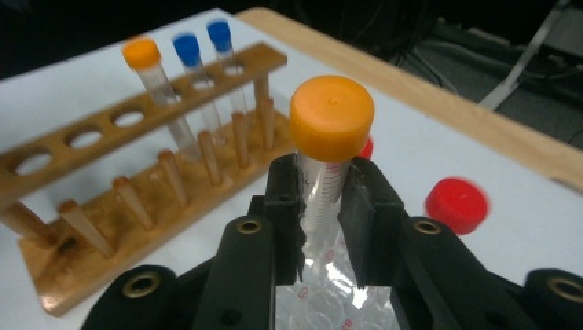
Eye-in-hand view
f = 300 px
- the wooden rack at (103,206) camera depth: 9.3 inches.
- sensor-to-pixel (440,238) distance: 2.6 inches.
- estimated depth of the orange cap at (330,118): 2.2 inches.
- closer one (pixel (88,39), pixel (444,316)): Pixel (444,316).
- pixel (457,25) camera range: 72.1 inches.
